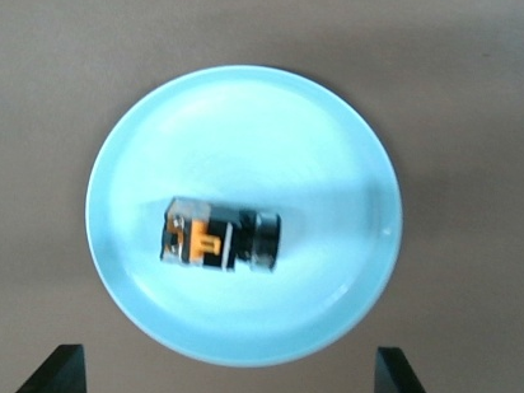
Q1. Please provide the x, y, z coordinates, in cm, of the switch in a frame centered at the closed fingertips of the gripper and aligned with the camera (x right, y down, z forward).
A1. (-1.1, -3.4, 11.0)

